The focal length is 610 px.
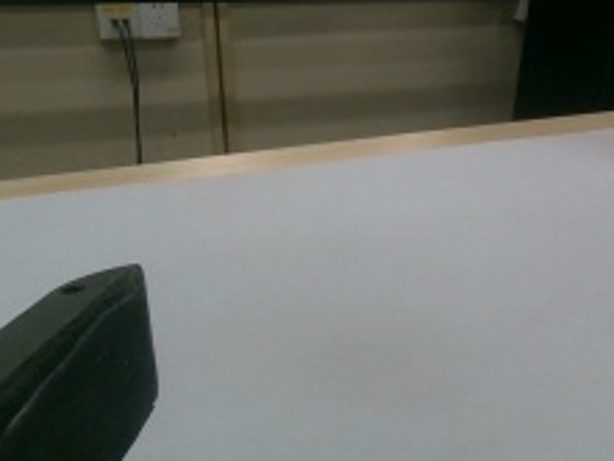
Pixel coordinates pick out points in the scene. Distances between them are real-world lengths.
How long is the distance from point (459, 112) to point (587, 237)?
160.5 cm

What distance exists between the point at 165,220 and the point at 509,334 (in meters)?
0.22

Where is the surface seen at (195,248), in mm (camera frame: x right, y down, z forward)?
(-62, 10, 350)

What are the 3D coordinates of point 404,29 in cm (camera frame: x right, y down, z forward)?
(27.5, -56.4, 168.9)

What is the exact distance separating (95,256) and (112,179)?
166 millimetres

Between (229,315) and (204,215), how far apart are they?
0.11 m

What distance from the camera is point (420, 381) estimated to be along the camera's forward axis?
0.24m

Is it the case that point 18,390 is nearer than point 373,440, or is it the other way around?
point 18,390

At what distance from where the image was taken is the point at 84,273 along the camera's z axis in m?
0.33

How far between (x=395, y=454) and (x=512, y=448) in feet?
0.14

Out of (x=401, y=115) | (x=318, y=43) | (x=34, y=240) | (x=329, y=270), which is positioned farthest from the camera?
(x=401, y=115)

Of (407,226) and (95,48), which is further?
(95,48)

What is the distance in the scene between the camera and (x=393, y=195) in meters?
0.41

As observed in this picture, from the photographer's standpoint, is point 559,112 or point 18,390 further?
point 559,112

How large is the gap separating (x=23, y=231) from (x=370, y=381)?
0.24m

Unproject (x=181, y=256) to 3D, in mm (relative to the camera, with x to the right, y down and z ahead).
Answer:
(-68, 15, 341)

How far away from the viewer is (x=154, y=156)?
61.37 inches

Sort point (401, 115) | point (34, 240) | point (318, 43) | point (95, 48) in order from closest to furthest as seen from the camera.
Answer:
point (34, 240) < point (95, 48) < point (318, 43) < point (401, 115)

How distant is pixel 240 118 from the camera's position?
5.295ft

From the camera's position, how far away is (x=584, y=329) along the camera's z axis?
27.2 cm

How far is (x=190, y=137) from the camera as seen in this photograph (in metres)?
1.58

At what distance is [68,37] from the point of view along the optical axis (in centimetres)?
137.1

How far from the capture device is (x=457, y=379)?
0.24 meters
